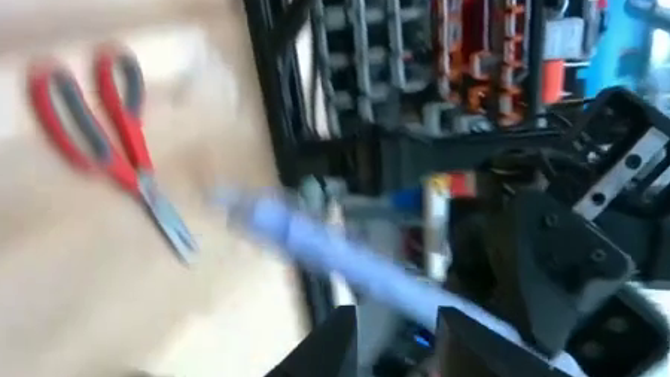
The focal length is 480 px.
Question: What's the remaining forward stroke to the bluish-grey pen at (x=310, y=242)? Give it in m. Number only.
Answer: 0.025

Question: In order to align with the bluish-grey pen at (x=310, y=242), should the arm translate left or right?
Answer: left

